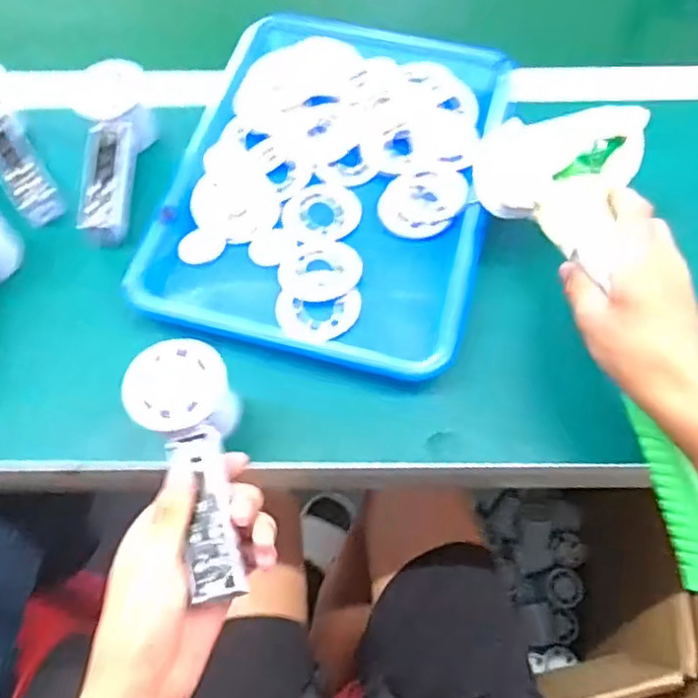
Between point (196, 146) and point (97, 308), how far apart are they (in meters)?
0.161

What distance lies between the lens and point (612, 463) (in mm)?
435

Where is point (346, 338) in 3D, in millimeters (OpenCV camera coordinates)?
(-2, -8, 481)

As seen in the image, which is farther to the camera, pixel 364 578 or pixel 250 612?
pixel 364 578

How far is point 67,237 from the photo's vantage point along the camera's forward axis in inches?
21.03

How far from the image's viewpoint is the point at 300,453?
47.0cm

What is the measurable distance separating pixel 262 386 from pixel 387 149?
234 millimetres

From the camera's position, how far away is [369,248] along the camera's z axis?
0.515 meters

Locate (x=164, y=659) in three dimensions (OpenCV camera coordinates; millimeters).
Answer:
(-98, 165, 341)

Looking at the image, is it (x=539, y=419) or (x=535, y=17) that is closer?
(x=539, y=419)

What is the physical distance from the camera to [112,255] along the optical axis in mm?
550

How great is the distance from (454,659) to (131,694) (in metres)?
0.345

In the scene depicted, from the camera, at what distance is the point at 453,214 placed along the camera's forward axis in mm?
527

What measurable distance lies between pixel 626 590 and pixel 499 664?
451 millimetres

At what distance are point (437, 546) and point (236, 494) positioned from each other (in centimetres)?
35.3

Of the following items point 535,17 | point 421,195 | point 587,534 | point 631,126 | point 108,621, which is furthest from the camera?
point 535,17

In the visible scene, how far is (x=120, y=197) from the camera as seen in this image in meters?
0.519

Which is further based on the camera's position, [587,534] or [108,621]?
[587,534]

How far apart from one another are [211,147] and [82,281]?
0.157m

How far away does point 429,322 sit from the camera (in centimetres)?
47.2

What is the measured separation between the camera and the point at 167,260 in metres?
0.505

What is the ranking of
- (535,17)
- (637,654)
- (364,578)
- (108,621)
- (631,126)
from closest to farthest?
1. (108,621)
2. (631,126)
3. (364,578)
4. (637,654)
5. (535,17)

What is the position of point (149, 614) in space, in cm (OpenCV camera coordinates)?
(-10.6, 14.1, 34.0)
